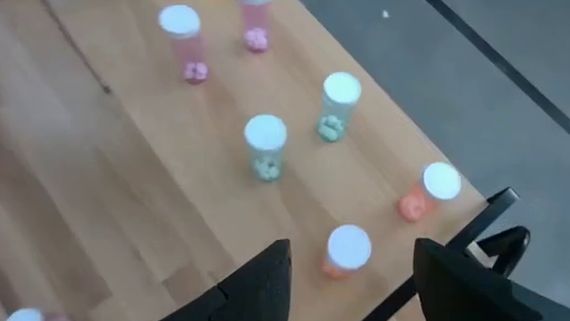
To bring the white cap located at (347,242) into the middle of the view after focusing on the pink bottle located at (180,23), should I tell the operator to pan right or left?
A: right
B: left

A

In a mirror-image copy of this photo, is the pink bottle located at (180,23) to the right or left of the white cap located at (347,242)?
A: left
B: right

B

When a scanner sweeps this picture from top to bottom, does it reach the white cap located at (347,242) earlier than the pink bottle located at (180,23)?
A: yes
B: no

B

